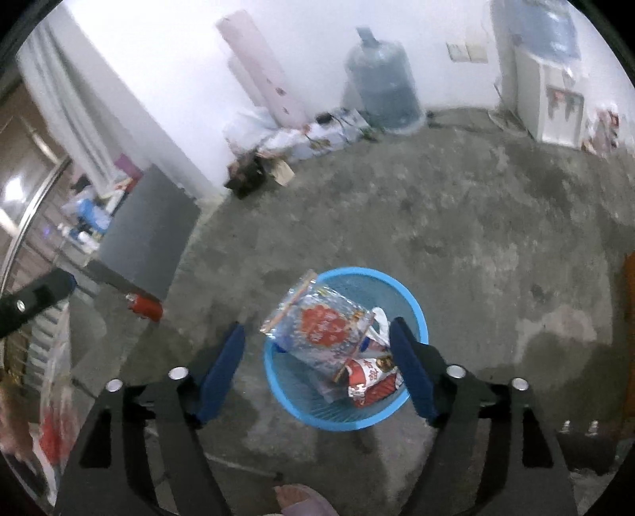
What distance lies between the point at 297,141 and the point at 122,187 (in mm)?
864

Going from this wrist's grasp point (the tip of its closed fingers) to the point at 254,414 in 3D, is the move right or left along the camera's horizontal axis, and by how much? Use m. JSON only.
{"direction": "left", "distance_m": 0.158}

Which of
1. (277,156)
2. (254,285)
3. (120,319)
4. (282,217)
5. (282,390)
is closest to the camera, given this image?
(282,390)

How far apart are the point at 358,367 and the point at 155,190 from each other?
3.701ft

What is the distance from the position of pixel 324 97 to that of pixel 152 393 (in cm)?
130.6

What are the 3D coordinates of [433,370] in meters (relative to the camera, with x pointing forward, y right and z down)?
(0.079, 0.045, 0.041)

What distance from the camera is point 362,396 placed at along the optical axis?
1.203 ft

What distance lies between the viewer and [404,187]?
719mm

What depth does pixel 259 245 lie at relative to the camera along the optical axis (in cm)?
85.9

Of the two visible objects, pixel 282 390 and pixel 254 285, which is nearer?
pixel 282 390

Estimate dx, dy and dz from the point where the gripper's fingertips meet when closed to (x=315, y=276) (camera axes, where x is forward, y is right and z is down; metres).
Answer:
(0.278, 0.000, -0.012)

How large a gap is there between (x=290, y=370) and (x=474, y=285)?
0.442 metres

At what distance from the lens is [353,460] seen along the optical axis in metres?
0.392

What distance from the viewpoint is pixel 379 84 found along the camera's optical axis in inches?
29.13

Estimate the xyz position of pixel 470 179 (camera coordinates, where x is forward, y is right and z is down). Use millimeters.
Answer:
(623, 491, -262)

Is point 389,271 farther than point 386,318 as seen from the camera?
Yes

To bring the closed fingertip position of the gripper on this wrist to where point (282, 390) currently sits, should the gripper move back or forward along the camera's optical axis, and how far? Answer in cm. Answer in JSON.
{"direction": "forward", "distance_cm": 20.2}

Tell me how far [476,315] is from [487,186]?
41.4 cm

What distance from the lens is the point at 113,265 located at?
0.728 m

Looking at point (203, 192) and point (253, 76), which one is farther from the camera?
point (203, 192)

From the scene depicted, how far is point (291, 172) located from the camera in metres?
1.009

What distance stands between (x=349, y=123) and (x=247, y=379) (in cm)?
103.1

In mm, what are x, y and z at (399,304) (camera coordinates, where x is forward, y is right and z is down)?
(361, 131, 66)

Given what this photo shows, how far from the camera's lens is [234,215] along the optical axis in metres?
1.045

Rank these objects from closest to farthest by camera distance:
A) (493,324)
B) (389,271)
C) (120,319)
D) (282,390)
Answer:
1. (282,390)
2. (493,324)
3. (389,271)
4. (120,319)

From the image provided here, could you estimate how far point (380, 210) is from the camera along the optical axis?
0.712 m

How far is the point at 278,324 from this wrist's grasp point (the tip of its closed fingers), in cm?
26.3
